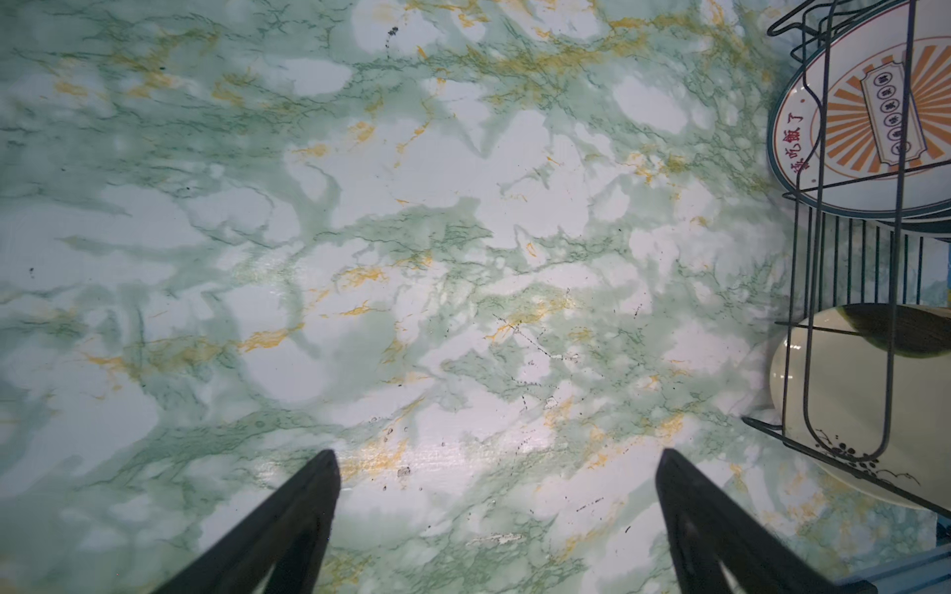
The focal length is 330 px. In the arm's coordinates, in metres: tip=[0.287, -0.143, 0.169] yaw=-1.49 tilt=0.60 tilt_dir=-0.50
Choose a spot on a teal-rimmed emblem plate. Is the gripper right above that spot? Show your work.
Teal-rimmed emblem plate: at (864, 119)
Going straight down, the gripper lands at: (415, 358)
Gap right in the image ≈ 0.394 m
Gap up in the image ≈ 0.193 m
Image right, in the arm's axes = (cos(yaw), sin(yaw)) = (cos(-1.49), sin(-1.49)) = (0.081, -0.997)
Image up, in the arm's axes = (-sin(yaw), cos(yaw)) = (0.997, 0.081)
Move = gap right * image right + gap up * image up = 0.394 * (0.081, -0.997) + 0.193 * (0.997, 0.081) = (0.224, -0.377) m
New position = tip + move = (0.287, -0.143) + (0.224, -0.377) = (0.511, -0.520) m
Length of the move = sqrt(0.224^2 + (-0.377)^2) = 0.439 m
Lined up (within 0.02 m)? 0.439 >= 0.02, so no
